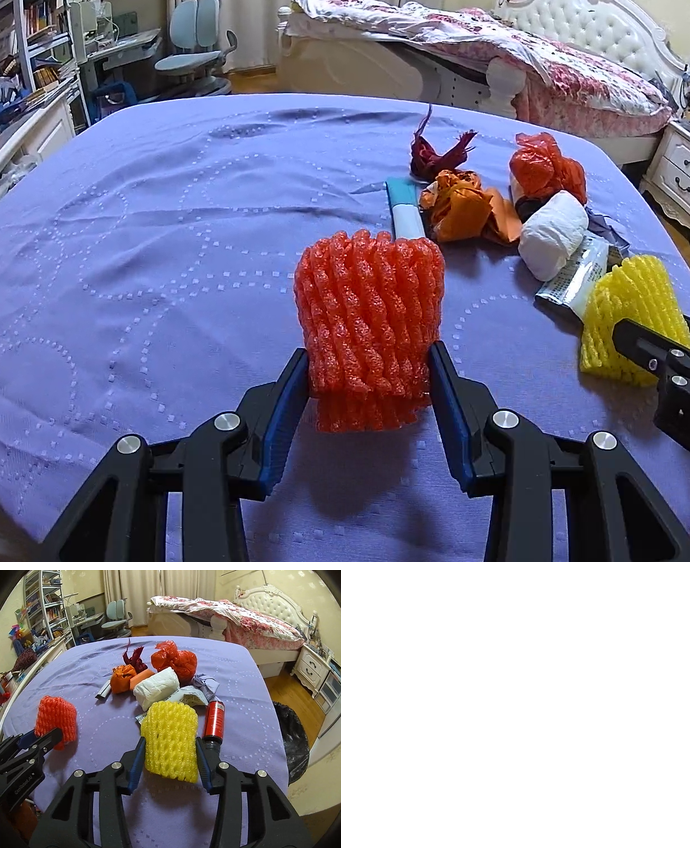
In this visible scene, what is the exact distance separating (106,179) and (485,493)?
1.167 feet

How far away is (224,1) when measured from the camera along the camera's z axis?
182.3 cm

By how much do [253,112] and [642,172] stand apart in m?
2.232

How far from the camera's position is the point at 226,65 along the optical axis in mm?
2249

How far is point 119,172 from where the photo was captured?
265 mm

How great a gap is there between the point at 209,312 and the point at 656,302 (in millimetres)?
231

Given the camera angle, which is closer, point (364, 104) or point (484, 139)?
point (484, 139)

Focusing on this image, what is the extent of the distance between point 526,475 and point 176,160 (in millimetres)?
332

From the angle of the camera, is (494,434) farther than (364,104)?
No

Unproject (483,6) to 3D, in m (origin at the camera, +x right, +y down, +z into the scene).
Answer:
(1.260, -2.583, 2.268)

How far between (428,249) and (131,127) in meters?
0.437

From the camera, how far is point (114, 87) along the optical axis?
52.45 inches

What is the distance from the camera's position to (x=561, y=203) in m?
0.187

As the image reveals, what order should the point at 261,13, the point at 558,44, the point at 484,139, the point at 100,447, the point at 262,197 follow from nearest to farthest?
the point at 100,447
the point at 262,197
the point at 484,139
the point at 558,44
the point at 261,13

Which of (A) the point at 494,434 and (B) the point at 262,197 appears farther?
(B) the point at 262,197

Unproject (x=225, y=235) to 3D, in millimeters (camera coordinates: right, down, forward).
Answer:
(-77, -28, 211)

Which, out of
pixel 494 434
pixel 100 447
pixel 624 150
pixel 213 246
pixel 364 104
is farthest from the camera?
pixel 624 150

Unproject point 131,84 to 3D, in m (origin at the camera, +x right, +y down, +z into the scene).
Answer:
(-1.626, -1.435, 1.898)

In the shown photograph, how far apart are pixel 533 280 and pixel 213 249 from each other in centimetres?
20.1

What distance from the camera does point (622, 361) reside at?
131 mm

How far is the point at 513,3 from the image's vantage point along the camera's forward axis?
1947 millimetres

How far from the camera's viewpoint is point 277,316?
0.172 m

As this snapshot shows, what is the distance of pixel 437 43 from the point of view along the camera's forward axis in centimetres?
68.3
